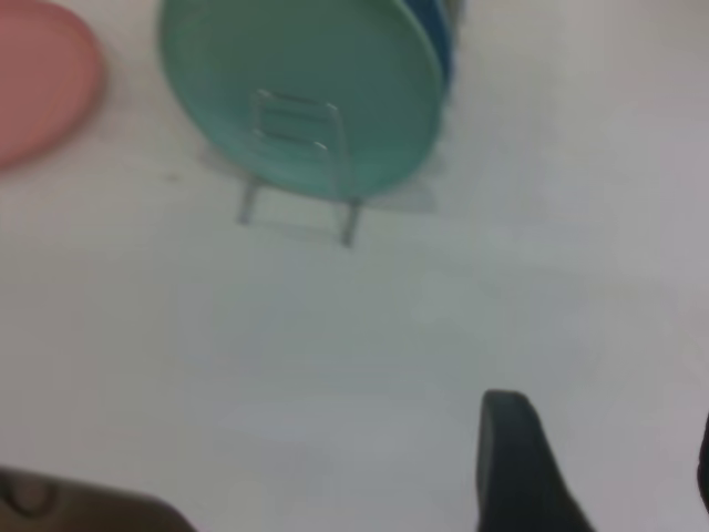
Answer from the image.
Give me the direct distance from the spot at (300,176) to the spot at (316,290).
1) 32.8 cm
2) 9.7 cm
3) 17.8 cm
2
how far away is the spot at (32,57) from the camera in this shot
1) 61.3 cm
2) 34.1 cm
3) 110.2 cm
4) 19.0 cm
1
Looking at this photo, what's the depth of the spot at (276,351)?
1) 65.7 cm
2) 46.8 cm
2
Estimate depth: the spot at (300,176).
1) 247.9 cm
2) 114.5 cm
3) 536.4 cm
4) 52.9 cm
4
